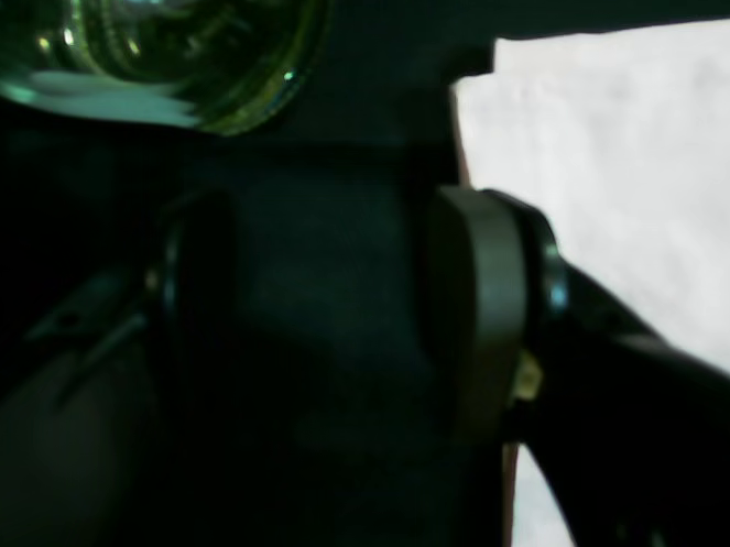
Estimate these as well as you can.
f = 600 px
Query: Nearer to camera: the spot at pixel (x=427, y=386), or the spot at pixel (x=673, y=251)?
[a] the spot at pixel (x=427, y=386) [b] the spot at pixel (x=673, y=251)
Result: [b]
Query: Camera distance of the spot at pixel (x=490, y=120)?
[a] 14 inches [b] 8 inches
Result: [b]
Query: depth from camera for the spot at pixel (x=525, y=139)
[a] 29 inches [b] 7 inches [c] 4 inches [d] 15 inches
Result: [b]
